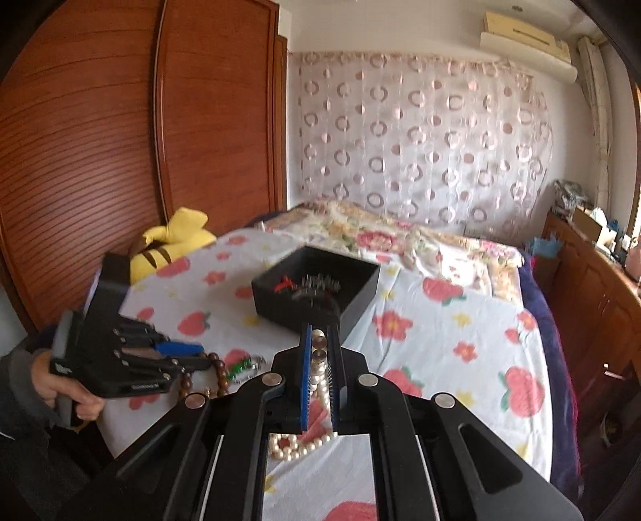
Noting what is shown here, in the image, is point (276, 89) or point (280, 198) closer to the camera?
point (276, 89)

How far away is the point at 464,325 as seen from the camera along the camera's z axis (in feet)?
1.023

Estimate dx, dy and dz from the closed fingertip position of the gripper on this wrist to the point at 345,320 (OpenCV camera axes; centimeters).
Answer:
(2.8, 1.8, 13.9)

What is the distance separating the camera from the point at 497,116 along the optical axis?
1.258m

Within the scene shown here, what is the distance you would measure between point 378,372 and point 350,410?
0.206m

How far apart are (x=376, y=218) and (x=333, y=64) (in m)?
1.542

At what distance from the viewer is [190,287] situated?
384 millimetres

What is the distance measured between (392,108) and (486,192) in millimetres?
1034

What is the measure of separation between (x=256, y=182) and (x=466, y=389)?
4.364ft

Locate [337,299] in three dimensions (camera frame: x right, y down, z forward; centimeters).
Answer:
(2.8, 4.3, 36.5)

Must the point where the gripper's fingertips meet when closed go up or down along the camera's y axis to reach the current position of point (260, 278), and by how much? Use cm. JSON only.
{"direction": "up", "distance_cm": 2.6}

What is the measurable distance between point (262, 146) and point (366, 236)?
0.759 meters

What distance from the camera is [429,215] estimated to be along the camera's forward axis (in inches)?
76.84

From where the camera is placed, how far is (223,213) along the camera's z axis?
1.123m

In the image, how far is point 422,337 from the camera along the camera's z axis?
11.72 inches

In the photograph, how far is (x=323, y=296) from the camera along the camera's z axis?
33.9cm

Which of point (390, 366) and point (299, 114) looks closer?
point (390, 366)

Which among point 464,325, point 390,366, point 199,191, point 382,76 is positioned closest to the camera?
point 390,366

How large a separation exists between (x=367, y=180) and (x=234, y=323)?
79.61 inches

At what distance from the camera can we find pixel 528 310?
71.4cm

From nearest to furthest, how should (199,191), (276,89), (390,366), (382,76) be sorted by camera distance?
(390,366) → (199,191) → (276,89) → (382,76)

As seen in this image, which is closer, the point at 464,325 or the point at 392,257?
the point at 464,325

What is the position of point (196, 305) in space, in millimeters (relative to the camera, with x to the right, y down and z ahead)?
(-189, 54, 345)

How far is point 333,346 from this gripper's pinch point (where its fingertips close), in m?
0.028

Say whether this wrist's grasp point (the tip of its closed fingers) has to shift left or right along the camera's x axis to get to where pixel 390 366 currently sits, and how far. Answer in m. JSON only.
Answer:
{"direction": "right", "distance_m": 0.081}

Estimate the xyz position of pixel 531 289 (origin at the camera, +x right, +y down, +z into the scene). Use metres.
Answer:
(0.961, 0.087, 0.808)

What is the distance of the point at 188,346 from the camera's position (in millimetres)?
246
